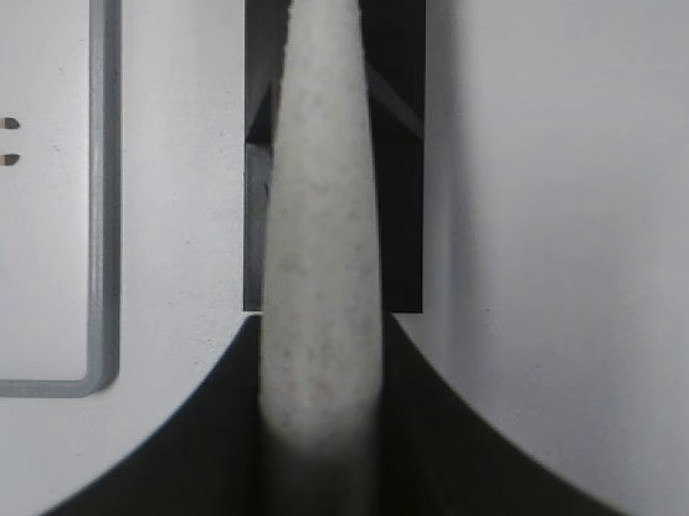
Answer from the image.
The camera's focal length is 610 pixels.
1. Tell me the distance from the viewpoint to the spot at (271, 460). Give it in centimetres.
I'd estimate 8.8 centimetres.
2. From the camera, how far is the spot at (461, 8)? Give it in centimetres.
26.3 centimetres, roughly.
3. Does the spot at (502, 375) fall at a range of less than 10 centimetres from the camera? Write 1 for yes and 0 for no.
0
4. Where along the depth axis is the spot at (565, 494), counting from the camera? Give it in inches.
2.6 inches.
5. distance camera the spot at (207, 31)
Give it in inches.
I'd say 10.5 inches.
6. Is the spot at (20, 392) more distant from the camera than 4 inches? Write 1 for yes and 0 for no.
1
